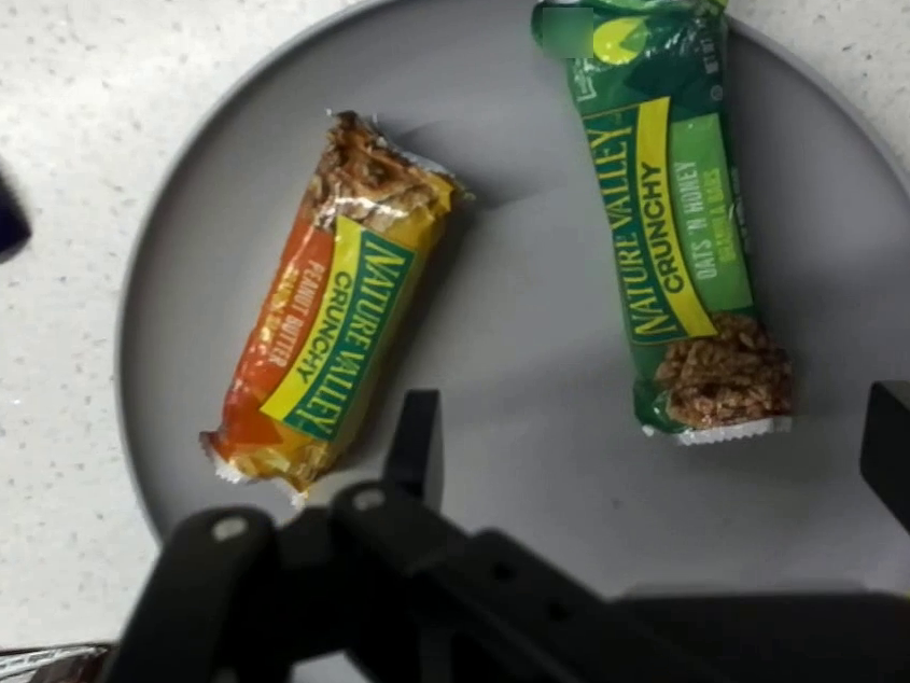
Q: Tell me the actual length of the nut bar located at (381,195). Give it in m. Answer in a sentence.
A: The length of the nut bar located at (381,195) is about 0.115 meters.
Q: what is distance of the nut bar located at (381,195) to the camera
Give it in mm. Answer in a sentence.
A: The depth of the nut bar located at (381,195) is 222 millimeters.
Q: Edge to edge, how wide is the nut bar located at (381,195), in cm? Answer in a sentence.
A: Measured across, the nut bar located at (381,195) comes to 3.9 centimeters.
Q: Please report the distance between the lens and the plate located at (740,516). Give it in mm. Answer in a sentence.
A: The distance between the lens and the plate located at (740,516) is 259 millimeters.
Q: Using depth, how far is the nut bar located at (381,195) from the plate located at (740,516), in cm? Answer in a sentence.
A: The direct distance between the nut bar located at (381,195) and the plate located at (740,516) works out to 15.4 centimeters.
